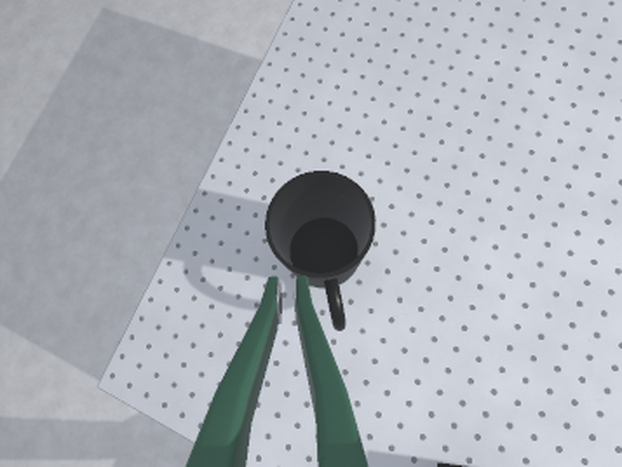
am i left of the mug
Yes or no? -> Yes
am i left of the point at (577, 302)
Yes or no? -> Yes
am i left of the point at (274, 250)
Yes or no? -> No
